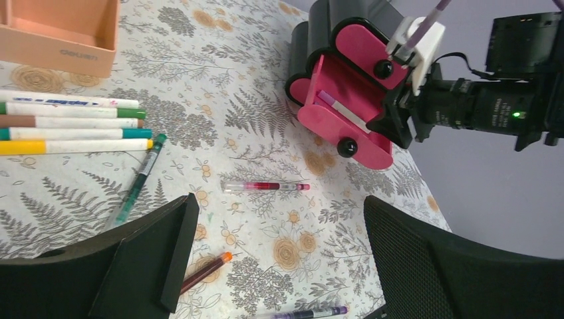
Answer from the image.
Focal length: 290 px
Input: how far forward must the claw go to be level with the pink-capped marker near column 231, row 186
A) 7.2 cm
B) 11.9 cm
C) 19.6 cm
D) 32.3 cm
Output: B
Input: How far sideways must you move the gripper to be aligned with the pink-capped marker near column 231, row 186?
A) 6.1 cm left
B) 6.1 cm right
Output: A
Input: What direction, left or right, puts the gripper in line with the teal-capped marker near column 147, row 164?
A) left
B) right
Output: A
